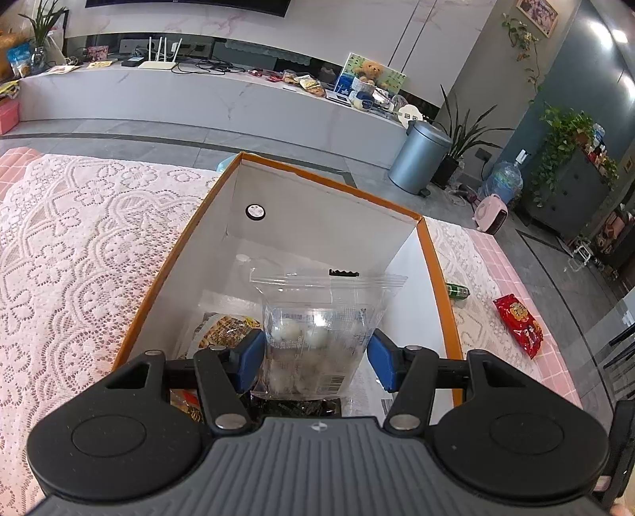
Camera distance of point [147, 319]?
146 mm
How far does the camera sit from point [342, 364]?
140 mm
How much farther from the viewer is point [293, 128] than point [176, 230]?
1170 mm
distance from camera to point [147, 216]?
332 mm
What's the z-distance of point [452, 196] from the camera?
1916 mm
